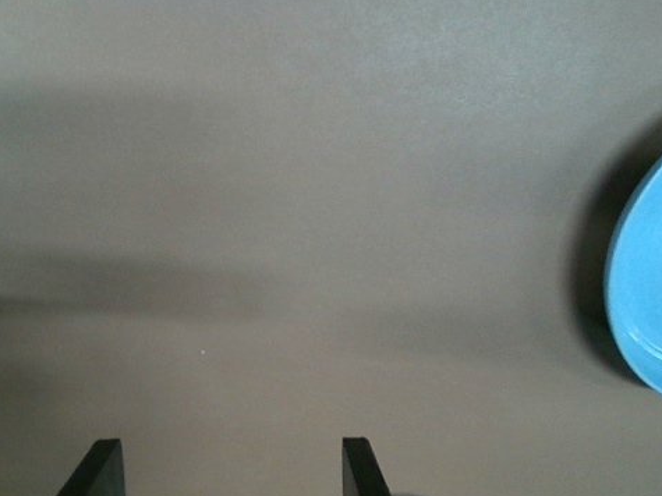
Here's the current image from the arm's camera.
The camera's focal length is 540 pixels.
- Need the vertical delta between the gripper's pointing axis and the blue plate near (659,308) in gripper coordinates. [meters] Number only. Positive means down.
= -0.013
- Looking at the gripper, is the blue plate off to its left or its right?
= right
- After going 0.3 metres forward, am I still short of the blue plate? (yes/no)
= No.
